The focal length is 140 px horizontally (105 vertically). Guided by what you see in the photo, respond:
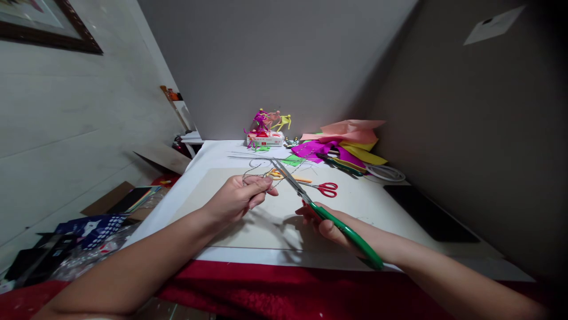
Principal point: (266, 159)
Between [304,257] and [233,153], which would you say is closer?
[304,257]

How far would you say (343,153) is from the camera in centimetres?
52.4

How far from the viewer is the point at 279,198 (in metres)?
0.348

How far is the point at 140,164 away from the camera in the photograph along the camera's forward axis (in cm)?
127.8

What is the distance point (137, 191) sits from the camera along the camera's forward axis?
1.142 metres

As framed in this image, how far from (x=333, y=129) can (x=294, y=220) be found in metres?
0.482

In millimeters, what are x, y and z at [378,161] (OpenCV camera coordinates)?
(385, 7, 476)

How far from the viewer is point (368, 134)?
0.512 meters

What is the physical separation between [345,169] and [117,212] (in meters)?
1.482

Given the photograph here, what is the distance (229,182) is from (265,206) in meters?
0.161

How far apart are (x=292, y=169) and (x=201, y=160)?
360 millimetres

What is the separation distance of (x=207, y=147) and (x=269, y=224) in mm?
541

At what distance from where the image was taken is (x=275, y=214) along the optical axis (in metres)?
0.304

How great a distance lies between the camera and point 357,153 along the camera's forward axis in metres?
0.510

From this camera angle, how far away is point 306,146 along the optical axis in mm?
575

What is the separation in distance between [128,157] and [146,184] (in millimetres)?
368

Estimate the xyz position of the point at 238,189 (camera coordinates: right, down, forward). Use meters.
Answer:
(-0.038, 0.053, 0.188)

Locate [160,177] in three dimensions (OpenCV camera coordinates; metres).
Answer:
(-1.131, 0.248, 1.458)

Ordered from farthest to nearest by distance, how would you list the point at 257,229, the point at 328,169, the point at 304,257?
the point at 328,169 → the point at 257,229 → the point at 304,257

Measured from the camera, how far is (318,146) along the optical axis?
1.883ft

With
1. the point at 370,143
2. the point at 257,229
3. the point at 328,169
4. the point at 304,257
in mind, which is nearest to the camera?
the point at 304,257

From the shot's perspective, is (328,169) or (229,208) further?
(328,169)
